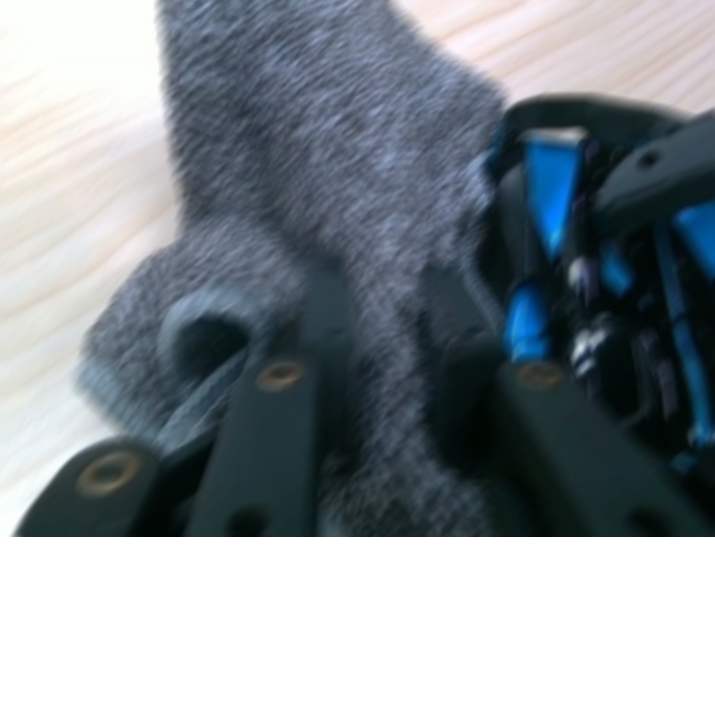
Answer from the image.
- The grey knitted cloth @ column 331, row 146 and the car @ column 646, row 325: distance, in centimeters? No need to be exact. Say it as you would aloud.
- eight centimetres
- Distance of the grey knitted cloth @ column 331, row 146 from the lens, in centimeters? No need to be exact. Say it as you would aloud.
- nine centimetres
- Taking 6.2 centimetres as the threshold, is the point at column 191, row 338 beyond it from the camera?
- yes
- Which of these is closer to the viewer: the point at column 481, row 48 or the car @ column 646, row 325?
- the car @ column 646, row 325
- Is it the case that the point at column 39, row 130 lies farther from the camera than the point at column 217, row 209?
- yes
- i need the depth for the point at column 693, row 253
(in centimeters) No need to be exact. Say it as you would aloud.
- twelve centimetres
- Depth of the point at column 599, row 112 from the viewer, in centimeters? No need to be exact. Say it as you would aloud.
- thirteen centimetres
